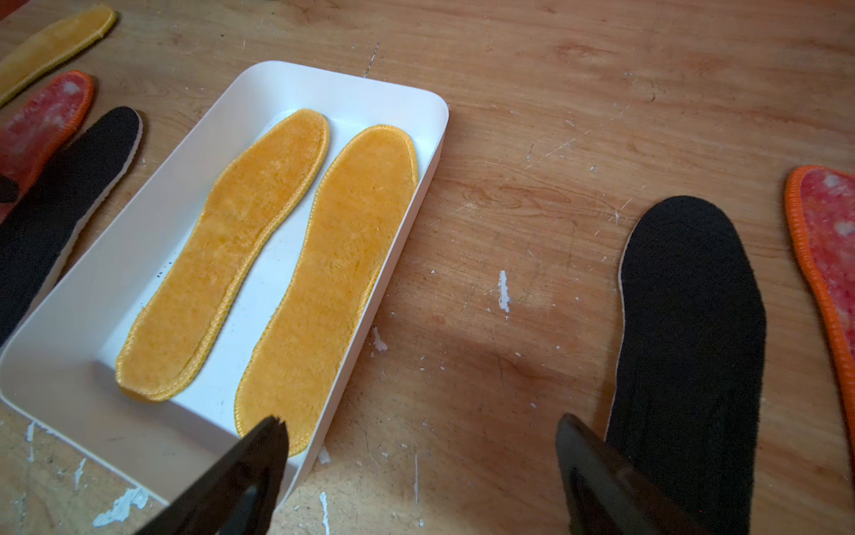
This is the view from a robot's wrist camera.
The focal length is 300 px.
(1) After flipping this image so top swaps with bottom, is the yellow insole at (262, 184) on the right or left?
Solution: Left
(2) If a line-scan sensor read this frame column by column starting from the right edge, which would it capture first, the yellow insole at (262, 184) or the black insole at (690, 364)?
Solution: The black insole
